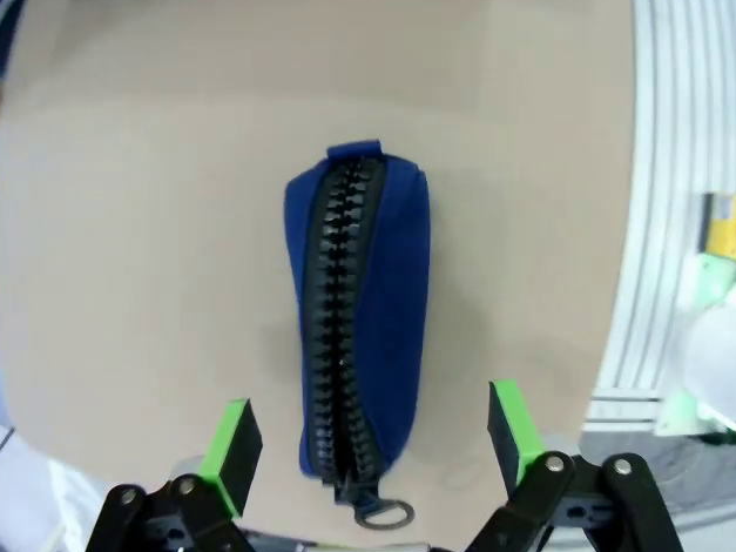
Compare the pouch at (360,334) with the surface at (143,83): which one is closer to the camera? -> the pouch at (360,334)
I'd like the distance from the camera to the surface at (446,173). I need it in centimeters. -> 29.1 centimeters
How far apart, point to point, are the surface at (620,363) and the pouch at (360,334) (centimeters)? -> 38.0 centimeters
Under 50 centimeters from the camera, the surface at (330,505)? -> yes
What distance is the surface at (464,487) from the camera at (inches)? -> 12.8 inches
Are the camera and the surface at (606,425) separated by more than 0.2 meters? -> yes
